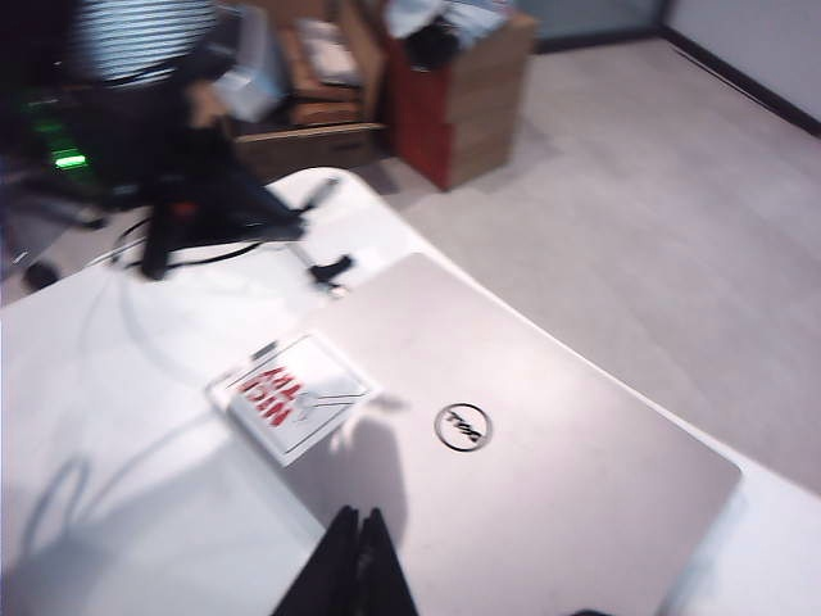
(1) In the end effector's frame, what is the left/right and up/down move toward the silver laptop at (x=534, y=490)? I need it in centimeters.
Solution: Right by 8.2 centimeters, then down by 22.9 centimeters.
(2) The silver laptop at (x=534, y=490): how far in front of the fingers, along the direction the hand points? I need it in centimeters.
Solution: About 20.9 centimeters.
